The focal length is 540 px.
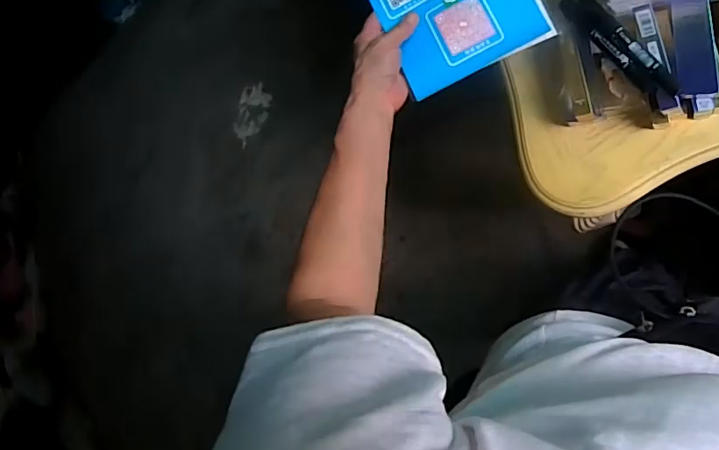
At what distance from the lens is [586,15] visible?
487 millimetres

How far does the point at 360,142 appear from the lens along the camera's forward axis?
18.56 inches

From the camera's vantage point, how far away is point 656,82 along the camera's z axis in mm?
442

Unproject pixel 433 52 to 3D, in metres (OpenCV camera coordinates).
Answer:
(0.067, -0.168, 0.508)

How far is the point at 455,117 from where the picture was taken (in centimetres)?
141.0

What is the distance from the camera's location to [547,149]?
0.579 meters

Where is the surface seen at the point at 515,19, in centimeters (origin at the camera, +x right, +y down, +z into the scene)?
(14.2, -19.9, 48.0)

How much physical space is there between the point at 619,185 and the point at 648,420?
1.276 feet

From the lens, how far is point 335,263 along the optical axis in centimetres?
42.1

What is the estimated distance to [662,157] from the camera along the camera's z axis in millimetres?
507

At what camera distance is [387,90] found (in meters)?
0.492

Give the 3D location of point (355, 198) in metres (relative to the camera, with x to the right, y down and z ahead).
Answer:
(-0.003, -0.022, 0.452)

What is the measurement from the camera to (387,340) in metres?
0.284
